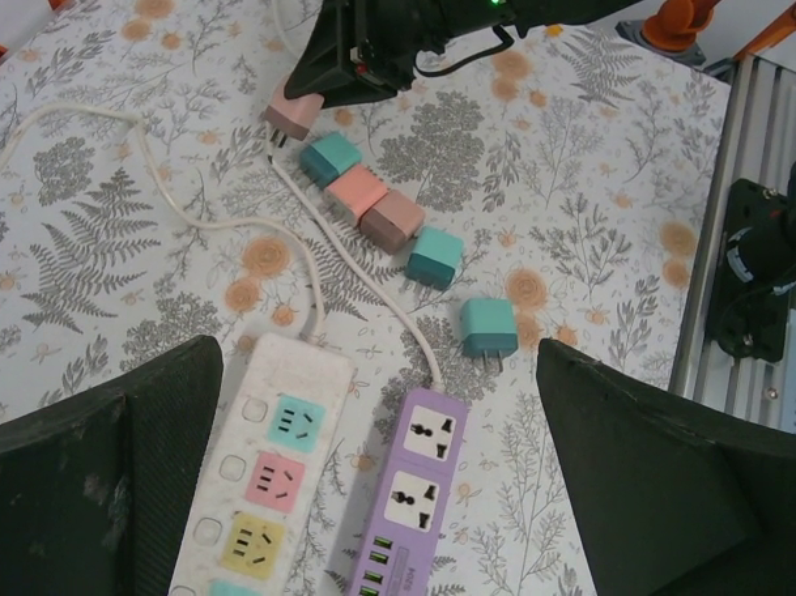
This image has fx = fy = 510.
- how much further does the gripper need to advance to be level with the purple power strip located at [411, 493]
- 0.039 meters
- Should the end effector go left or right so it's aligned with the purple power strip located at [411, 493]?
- right
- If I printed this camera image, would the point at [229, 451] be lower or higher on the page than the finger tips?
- lower
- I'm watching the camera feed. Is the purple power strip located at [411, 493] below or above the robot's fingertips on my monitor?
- below
